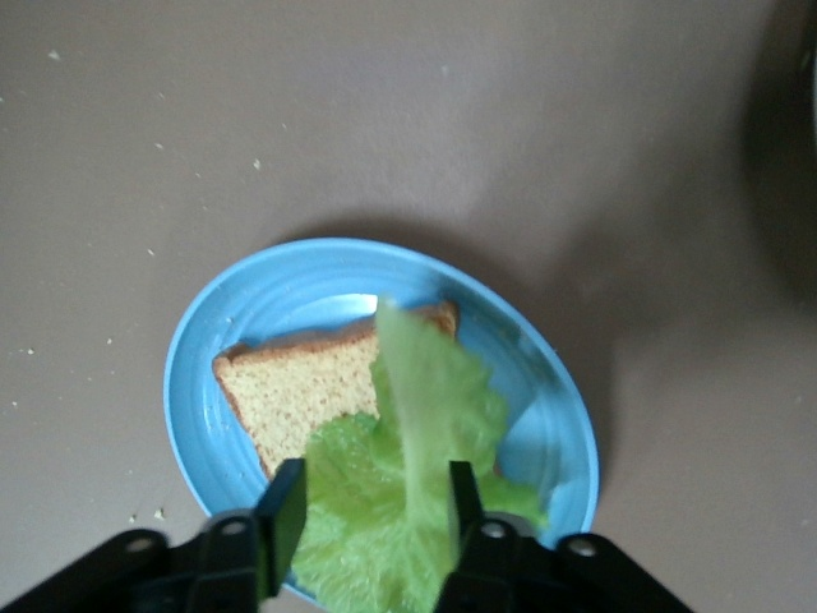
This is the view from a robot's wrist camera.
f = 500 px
<question>State the distance between the gripper fingertips and the blue plate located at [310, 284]. Report lengths in m. Number only.</question>
<answer>0.089</answer>
<question>Forward distance along the gripper's axis, fingertips to the lettuce leaf? Report lengths in m. Number only.</question>
<answer>0.009</answer>
<question>Where is the lettuce leaf left-right relative to the gripper fingers, and how far? Report lengths in m. Number only. Count right as positive.</question>
<answer>-0.003</answer>
